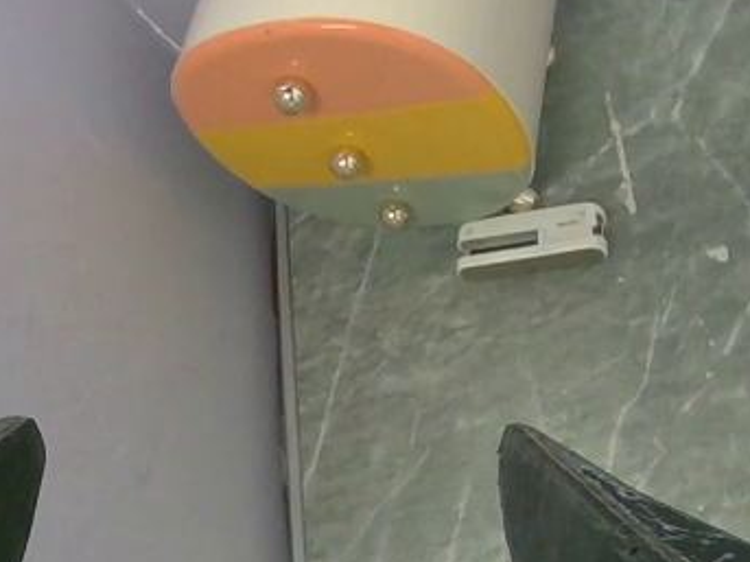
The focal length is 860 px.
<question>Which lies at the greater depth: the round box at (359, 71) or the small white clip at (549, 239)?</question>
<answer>the small white clip</answer>
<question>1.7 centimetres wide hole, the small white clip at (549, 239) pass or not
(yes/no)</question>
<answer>no</answer>
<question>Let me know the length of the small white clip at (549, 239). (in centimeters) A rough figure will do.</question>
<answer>10 centimetres</answer>
